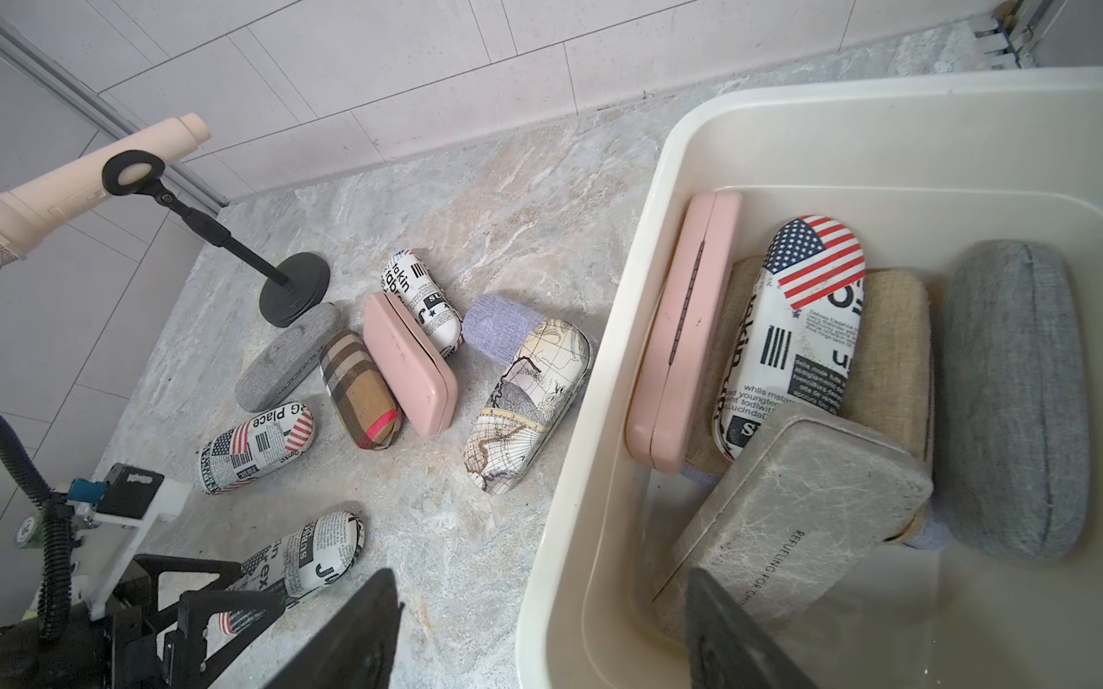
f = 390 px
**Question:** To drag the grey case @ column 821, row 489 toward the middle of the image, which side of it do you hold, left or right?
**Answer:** left

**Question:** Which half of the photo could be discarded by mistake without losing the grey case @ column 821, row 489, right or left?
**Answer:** left

